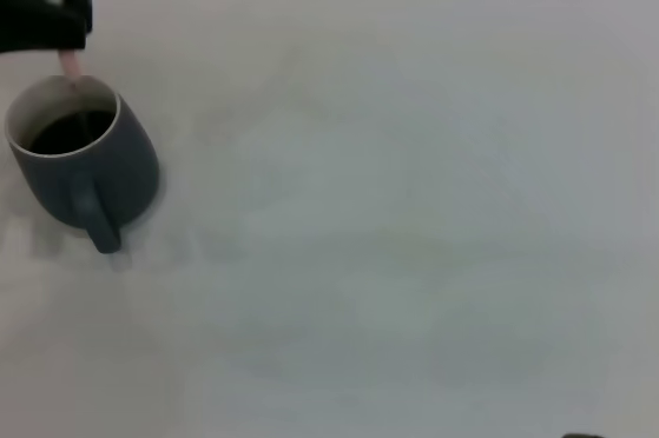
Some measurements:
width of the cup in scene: 9 cm.
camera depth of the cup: 49 cm.
